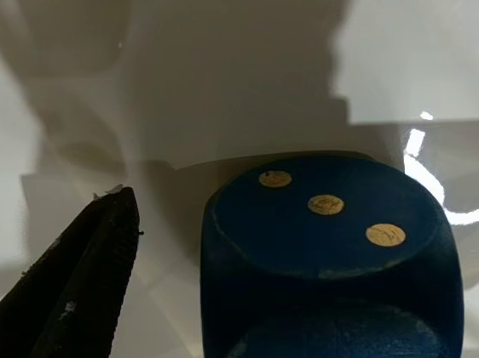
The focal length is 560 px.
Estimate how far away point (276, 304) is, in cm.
10.2
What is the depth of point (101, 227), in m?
0.115
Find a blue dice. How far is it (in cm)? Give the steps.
Position in the image: (331, 277)
Edge pixels: (201, 308), (462, 295)
Apparent size = √((462 - 201)² + (308 - 295)²) = 261 px
Physical size ≈ 5.0 cm
Distance = focal length × physical size / apparent size = 560 × 5.0 / 261 = 10.7 cm
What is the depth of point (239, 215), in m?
0.117
